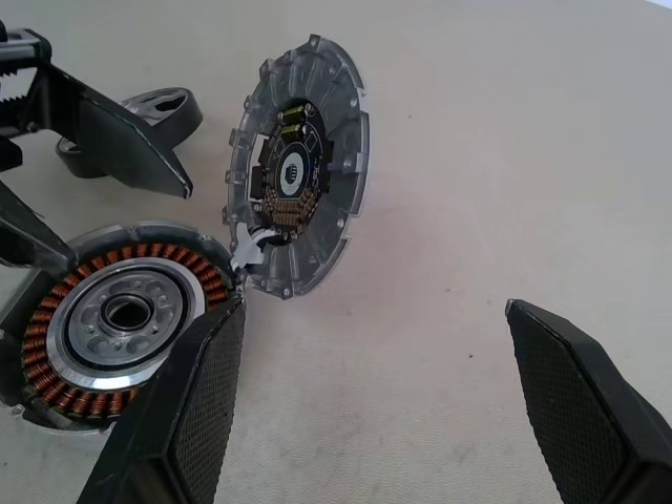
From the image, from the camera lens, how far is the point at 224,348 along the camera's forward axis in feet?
0.268

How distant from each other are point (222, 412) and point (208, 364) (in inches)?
0.45

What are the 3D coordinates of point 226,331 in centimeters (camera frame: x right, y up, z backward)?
(-2.1, -1.5, -8.5)

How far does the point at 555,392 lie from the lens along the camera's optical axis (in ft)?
0.248

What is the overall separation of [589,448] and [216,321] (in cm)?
6.9

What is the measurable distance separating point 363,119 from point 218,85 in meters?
0.122

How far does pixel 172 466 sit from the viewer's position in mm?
57

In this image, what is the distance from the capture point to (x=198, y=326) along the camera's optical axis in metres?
0.081

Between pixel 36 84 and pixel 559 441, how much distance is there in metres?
0.183

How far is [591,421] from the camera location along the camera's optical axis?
0.065 meters

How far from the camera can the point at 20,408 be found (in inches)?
4.00

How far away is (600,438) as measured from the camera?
63 millimetres

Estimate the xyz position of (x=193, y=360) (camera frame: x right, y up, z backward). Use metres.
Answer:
(-0.023, -0.017, -0.069)

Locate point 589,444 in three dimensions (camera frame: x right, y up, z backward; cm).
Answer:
(4.1, -3.0, -6.6)

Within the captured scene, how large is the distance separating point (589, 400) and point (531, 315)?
0.074 ft

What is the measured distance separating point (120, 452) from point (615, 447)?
0.070 meters

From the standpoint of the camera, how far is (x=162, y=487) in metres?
0.057

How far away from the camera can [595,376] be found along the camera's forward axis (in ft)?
0.219
